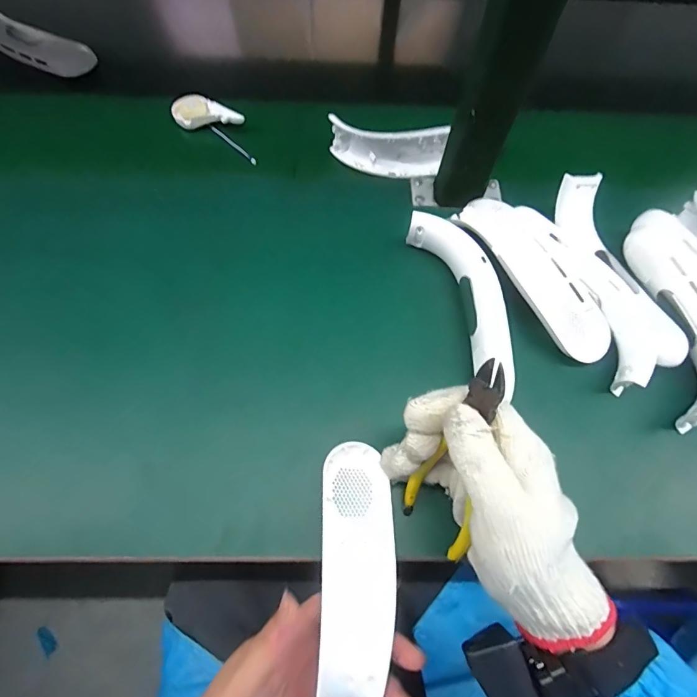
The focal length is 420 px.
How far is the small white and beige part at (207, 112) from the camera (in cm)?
50.3
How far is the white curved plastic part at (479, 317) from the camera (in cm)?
38.8
